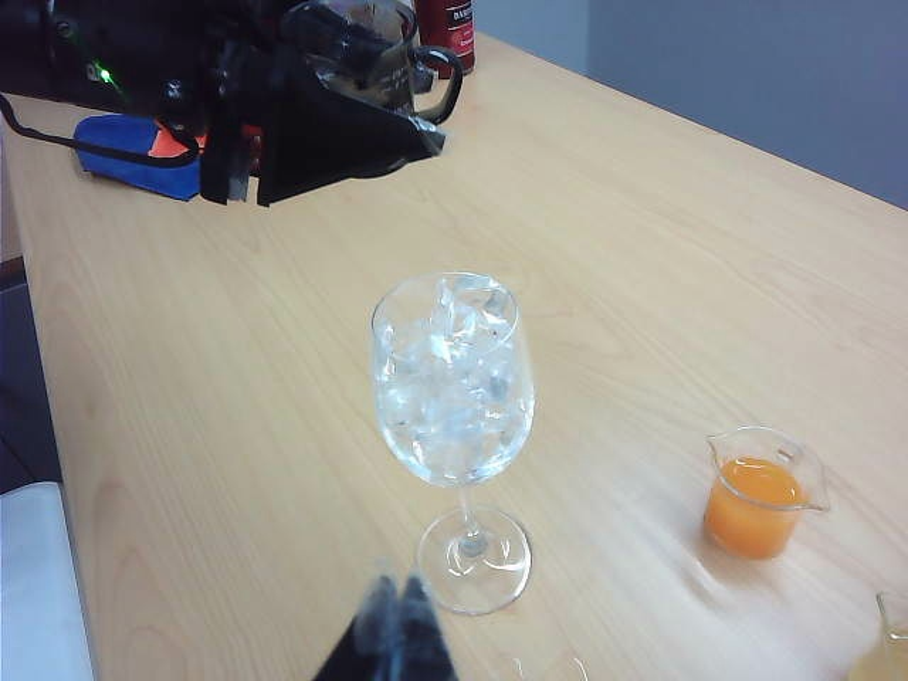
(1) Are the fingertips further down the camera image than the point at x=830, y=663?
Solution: No.
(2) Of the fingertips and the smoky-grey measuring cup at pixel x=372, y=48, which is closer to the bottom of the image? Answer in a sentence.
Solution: The fingertips are nearer the bottom of the image than the smoky-grey measuring cup at pixel x=372, y=48.
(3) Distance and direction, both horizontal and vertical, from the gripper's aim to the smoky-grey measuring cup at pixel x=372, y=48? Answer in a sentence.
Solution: Go 3.6cm to the left and 4.1cm up.
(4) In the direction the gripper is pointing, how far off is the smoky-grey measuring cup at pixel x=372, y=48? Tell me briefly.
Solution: 25.1cm from the fingertips.
